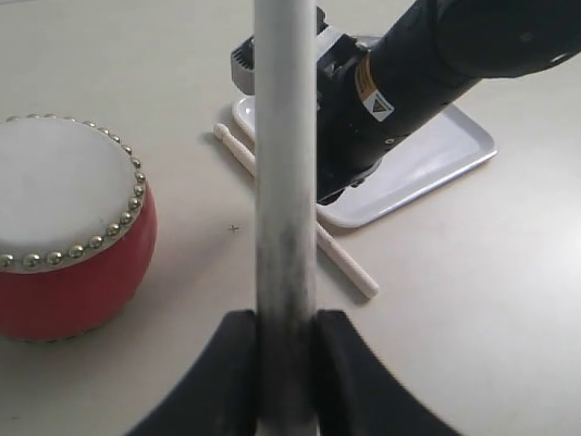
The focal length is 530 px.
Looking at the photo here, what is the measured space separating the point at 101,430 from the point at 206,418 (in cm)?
30.1

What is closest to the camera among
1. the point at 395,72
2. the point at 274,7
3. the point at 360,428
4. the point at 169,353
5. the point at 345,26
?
the point at 360,428

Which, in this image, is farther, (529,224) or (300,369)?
(529,224)

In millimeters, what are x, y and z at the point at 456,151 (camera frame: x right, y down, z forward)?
(182, -73, 591)

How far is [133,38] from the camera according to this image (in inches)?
23.78

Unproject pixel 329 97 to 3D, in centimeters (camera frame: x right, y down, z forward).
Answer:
(2.5, -7.7, 34.1)

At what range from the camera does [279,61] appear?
0.337 feet

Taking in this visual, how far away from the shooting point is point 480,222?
0.530 m

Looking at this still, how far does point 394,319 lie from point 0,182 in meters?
0.300

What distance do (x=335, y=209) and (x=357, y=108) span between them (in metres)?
0.179

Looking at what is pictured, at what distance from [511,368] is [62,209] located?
0.352 meters

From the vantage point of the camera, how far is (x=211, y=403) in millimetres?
79

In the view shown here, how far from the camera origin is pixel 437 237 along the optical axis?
0.504 metres

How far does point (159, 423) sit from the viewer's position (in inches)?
2.92

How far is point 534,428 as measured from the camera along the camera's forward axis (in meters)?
0.403

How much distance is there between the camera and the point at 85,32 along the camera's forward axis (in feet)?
1.945

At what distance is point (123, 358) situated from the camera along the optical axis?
36.8 cm

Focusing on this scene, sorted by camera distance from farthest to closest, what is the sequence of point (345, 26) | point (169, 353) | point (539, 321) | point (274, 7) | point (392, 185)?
point (345, 26) > point (392, 185) > point (539, 321) > point (169, 353) > point (274, 7)

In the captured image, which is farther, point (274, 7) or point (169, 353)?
point (169, 353)

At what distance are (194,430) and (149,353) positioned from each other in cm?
32.1

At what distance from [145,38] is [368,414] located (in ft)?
1.991

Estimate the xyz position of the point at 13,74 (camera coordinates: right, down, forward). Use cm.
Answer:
(-27.3, -14.2, 52.5)

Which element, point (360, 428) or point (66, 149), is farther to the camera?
point (66, 149)
